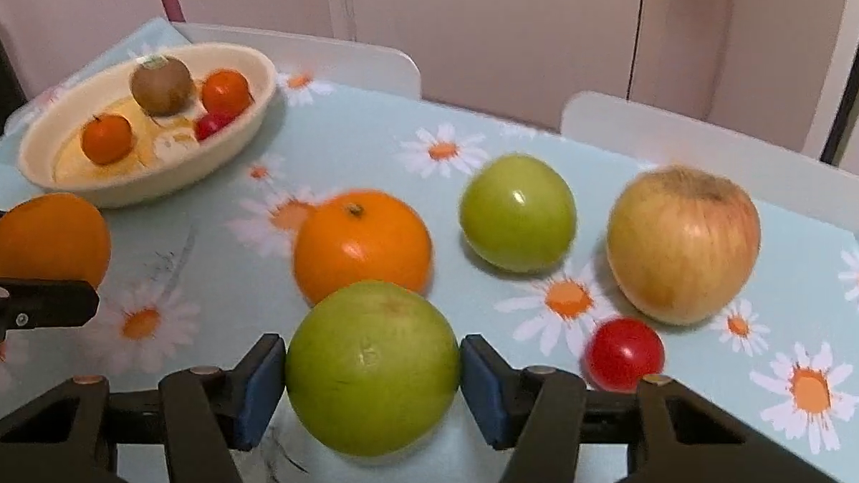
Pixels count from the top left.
1. Pushing the cherry tomato at (625, 348) from its right side in the image, would it travel toward the middle or the edge of the photo?
the middle
2. Poking the cherry tomato at (625, 348) so it drifts toward the green apple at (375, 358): right or left side, as the camera sees it?
right
